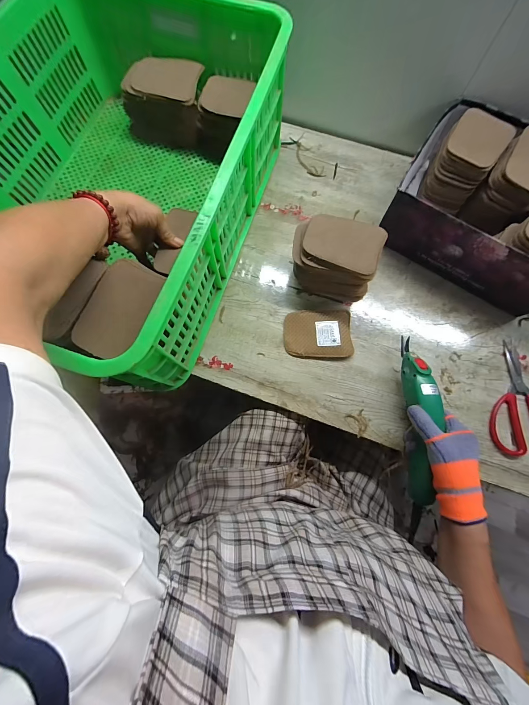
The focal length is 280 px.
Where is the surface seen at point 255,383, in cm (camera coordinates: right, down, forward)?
(-1.4, 5.1, 47.4)

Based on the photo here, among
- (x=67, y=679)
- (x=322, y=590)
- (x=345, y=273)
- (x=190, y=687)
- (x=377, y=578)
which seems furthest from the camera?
(x=345, y=273)

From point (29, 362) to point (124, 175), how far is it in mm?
586

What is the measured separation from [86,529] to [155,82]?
71.0 cm

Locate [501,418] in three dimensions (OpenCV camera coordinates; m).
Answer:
(0.393, 0.108, 0.456)

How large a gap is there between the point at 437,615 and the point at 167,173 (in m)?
0.773

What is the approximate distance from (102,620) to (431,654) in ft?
0.779

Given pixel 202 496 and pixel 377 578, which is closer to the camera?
pixel 377 578

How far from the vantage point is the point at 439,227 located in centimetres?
43.0

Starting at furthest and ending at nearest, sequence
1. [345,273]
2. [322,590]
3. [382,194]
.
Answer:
1. [382,194]
2. [345,273]
3. [322,590]

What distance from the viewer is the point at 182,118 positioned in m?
0.547

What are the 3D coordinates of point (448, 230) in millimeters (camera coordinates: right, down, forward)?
(293, -194, 431)

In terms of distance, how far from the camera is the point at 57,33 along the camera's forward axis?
1.617 feet

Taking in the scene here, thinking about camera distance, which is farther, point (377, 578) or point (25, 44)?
point (25, 44)

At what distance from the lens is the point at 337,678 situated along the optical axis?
0.148 meters

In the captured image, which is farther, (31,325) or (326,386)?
(326,386)

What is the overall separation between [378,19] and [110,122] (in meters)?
0.605

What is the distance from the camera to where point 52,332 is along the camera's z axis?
0.319m

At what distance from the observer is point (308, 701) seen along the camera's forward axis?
0.135 meters

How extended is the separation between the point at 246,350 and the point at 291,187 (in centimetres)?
37.6

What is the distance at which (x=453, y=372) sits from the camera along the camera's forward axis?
1.571 ft

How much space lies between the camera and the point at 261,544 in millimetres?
222

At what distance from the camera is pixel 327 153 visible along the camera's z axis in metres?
0.615
